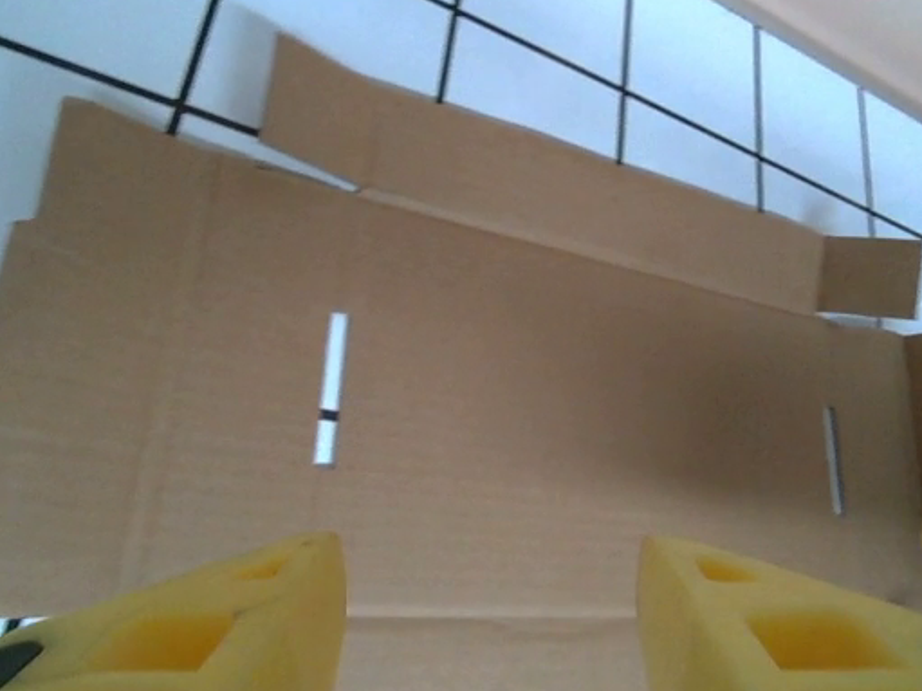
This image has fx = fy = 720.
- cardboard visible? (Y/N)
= Y.
